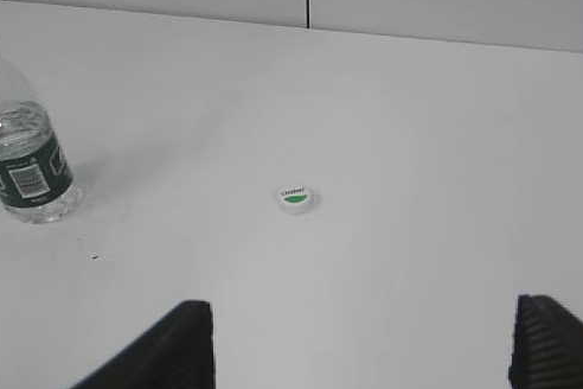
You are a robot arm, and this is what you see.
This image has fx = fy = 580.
<question>The bottle at x=32, y=177, relative to the gripper: left side or right side?</question>
<answer>To bring the tool in line with the bottle at x=32, y=177, nudge it left.</answer>
<question>Where along the depth axis is the bottle at x=32, y=177, counting from the camera (m)?</question>
<answer>The z-distance from the camera to the bottle at x=32, y=177 is 0.462 meters.</answer>
